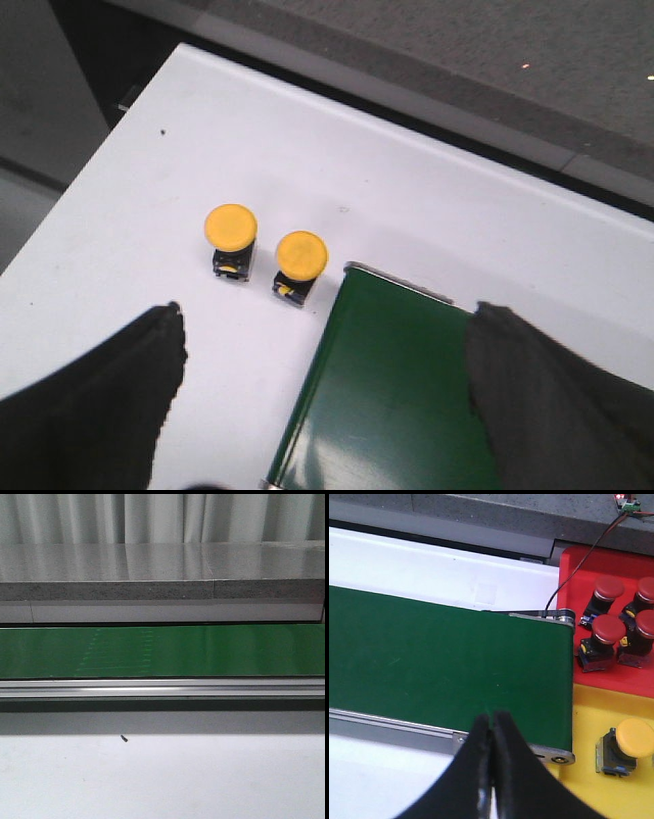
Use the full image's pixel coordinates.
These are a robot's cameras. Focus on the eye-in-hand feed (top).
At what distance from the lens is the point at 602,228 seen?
0.484 metres

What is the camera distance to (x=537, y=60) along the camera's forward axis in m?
0.442

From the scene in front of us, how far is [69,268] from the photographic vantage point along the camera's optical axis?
0.412 metres

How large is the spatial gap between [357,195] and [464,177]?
0.364ft

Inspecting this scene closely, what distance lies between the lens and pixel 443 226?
1.529ft

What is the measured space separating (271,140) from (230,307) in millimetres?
171

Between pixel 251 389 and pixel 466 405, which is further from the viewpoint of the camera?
pixel 251 389

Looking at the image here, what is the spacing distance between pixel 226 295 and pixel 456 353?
0.616 ft

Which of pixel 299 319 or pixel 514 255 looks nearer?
pixel 299 319

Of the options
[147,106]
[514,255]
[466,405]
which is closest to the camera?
[466,405]

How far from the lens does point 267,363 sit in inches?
15.51

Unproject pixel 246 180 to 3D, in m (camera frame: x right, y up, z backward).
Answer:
(-0.075, 0.038, -0.466)

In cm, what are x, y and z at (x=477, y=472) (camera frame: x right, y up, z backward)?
(9.4, -15.7, -31.6)

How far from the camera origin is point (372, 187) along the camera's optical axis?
478 millimetres

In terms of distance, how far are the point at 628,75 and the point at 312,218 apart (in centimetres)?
30.8

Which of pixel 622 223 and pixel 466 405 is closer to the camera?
pixel 466 405

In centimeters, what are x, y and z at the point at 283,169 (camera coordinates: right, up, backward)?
(-4.2, 5.0, -47.6)

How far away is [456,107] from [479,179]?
7.7cm

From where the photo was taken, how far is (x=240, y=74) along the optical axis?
52.4 centimetres

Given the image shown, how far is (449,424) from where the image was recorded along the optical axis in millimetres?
327

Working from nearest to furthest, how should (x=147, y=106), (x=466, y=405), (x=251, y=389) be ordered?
(x=466, y=405) < (x=251, y=389) < (x=147, y=106)

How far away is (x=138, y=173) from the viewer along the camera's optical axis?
1.505ft

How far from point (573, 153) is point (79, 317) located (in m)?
0.445
